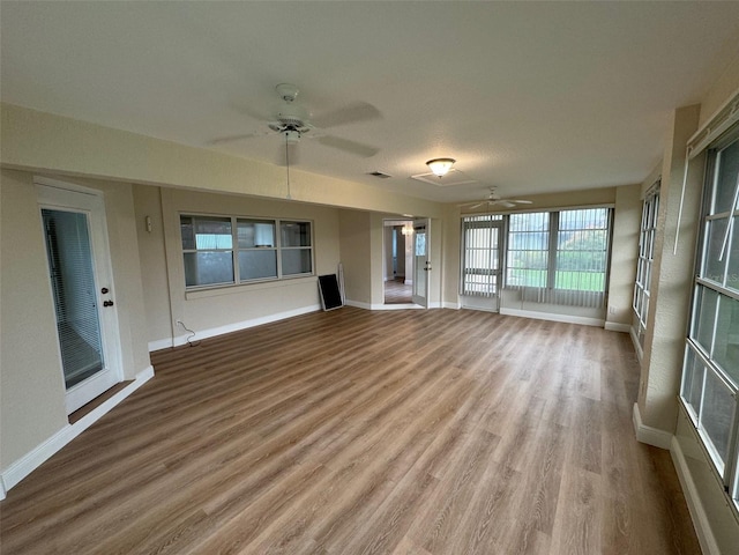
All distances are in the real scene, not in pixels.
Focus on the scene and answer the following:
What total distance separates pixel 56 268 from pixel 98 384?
117cm

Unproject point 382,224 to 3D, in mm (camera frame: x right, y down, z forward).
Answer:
(298, -1178, 6801)

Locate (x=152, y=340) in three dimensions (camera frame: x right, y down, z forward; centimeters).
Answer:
(-315, 92, 441)

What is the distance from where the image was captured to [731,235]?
5.46ft

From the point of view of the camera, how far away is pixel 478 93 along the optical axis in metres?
1.84

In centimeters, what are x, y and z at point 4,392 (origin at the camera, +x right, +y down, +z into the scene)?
(-234, 74, 194)

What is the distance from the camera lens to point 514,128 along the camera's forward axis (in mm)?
2406

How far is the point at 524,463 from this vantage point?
2137 millimetres

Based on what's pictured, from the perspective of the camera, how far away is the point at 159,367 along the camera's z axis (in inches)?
151

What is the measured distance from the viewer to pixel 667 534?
1.61 meters

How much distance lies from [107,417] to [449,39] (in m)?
3.85

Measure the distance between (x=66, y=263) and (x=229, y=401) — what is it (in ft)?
6.26

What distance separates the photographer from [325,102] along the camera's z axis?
6.37 ft

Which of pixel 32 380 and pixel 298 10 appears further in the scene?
pixel 32 380

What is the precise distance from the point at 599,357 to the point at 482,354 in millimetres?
1492

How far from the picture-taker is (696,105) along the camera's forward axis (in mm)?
2014

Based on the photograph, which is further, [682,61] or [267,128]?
[267,128]

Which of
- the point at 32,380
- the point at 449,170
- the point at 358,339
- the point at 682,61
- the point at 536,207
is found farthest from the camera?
the point at 536,207

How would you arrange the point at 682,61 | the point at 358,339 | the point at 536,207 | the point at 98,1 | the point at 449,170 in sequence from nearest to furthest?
1. the point at 98,1
2. the point at 682,61
3. the point at 449,170
4. the point at 358,339
5. the point at 536,207

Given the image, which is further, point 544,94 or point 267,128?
point 267,128

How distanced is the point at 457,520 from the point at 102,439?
275 centimetres

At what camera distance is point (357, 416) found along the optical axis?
2713 mm

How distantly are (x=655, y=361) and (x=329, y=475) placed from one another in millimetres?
2501
